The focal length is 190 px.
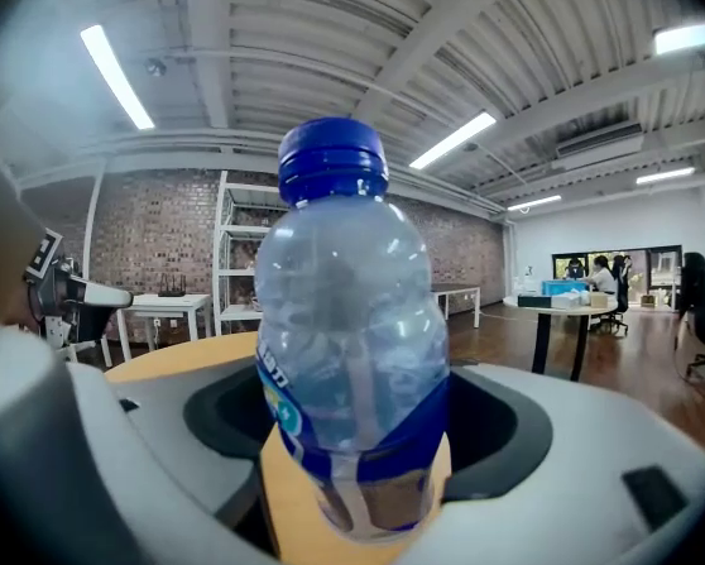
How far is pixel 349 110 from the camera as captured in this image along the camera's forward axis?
1797mm

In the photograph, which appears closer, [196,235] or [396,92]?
[396,92]

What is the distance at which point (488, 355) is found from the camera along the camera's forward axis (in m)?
1.97

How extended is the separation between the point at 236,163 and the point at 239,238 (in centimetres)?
105.4

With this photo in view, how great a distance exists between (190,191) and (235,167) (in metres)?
0.68

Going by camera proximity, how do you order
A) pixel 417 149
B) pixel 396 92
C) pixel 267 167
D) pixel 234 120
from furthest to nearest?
1. pixel 417 149
2. pixel 267 167
3. pixel 234 120
4. pixel 396 92

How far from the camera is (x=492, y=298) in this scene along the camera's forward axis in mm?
4516

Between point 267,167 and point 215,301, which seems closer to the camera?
point 215,301

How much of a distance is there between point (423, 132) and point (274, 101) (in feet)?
6.54

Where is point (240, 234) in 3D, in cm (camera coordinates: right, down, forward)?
(-124.1, -51.4, 191.6)

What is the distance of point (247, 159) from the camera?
6.993ft

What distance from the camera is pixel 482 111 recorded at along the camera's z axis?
1.07 metres

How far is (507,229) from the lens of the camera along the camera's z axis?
4475 mm

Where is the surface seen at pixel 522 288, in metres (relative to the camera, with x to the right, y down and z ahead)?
(1.443, 0.081, 1.310)

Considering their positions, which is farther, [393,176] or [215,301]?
[393,176]

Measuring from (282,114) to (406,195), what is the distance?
2.34 metres

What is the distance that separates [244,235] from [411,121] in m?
2.54

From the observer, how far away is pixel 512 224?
4.07 meters

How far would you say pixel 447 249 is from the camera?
3.66 meters

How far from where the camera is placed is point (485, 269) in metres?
4.33

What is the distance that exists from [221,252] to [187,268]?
0.51 m

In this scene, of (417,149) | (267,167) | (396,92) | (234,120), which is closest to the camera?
(396,92)

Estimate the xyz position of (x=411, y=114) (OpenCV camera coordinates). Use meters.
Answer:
(0.721, -2.069, 1.806)
